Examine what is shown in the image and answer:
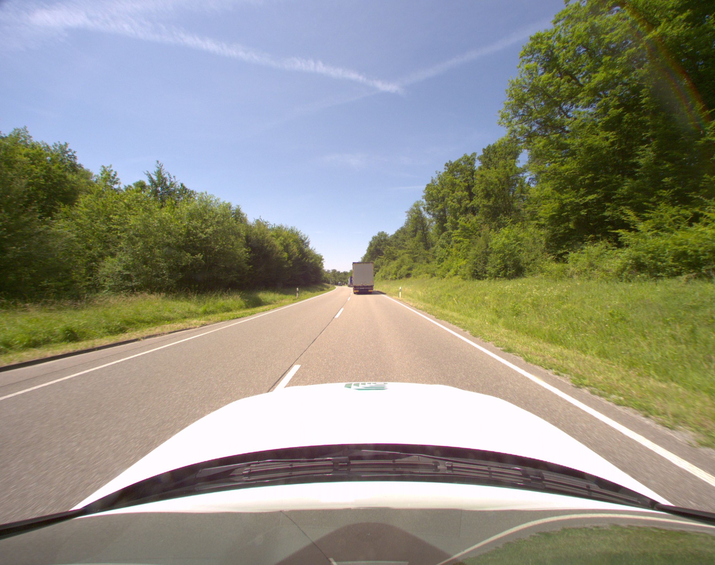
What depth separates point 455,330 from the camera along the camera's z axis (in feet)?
26.7

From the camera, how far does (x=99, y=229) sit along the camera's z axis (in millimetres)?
17708

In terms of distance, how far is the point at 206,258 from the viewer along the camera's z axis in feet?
72.7

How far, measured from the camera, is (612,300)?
336 inches

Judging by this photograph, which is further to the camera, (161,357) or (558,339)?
(558,339)

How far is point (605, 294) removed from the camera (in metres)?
9.19

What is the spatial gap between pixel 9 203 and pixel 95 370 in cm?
1196

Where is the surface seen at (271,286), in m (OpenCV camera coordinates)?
(-13.29, 0.75, 38.81)

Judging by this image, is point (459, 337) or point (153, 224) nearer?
point (459, 337)

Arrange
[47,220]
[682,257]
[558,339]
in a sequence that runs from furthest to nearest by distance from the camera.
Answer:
1. [47,220]
2. [682,257]
3. [558,339]

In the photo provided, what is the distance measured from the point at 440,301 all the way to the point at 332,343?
1489 centimetres

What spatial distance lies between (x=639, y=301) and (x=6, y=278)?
75.7 ft

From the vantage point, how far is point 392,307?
15556mm

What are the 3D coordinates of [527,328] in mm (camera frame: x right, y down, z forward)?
(5016, 1438, 8147)

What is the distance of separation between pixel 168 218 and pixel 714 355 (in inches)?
888

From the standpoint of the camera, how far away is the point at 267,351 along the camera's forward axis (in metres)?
5.97

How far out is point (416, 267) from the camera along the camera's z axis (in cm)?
6120

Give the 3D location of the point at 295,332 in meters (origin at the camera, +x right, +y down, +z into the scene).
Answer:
(-2.07, 1.57, 8.20)

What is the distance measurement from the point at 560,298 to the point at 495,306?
271 cm

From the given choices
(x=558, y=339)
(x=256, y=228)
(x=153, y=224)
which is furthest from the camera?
(x=256, y=228)

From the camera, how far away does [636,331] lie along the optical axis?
6.73 metres

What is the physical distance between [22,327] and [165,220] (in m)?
10.2

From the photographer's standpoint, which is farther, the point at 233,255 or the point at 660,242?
the point at 233,255
